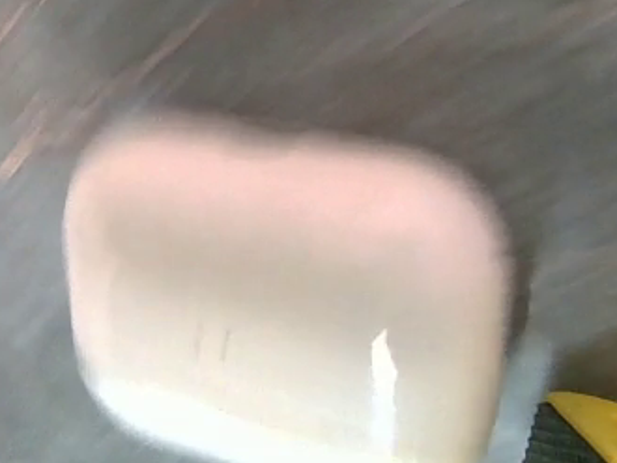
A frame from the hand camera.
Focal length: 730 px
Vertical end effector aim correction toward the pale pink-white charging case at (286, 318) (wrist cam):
up
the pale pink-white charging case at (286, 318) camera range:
91 millimeters
